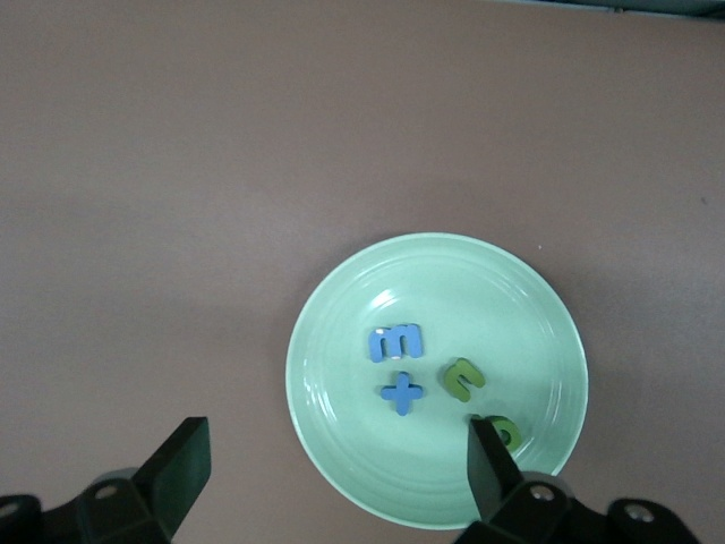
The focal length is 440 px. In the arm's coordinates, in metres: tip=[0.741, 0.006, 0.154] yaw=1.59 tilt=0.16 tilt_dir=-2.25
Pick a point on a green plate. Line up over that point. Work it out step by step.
Green plate: pixel (476, 295)
Going straight down, the gripper lands at: (378, 365)
Error right in the picture ≈ 0.070 m
Error up in the picture ≈ 0.050 m
Picture right, in the arm's axes = (cos(yaw), sin(yaw)) = (cos(1.59), sin(1.59)) = (-0.019, 1.000)
Picture up, in the arm's axes = (-sin(yaw), cos(yaw)) = (-1.000, -0.019)
Move = error right × picture right + error up × picture up = 0.070 × (-0.019, 1.000) + 0.050 × (-1.000, -0.019) = (-0.051, 0.069) m
Target = tip + move = (0.741, 0.006) + (-0.051, 0.069) = (0.690, 0.075) m
Distance to move = √((-0.051)² + 0.069²) = 0.086 m
Lined up before the move (within 0.02 m)? 0.086 ≥ 0.02, so no
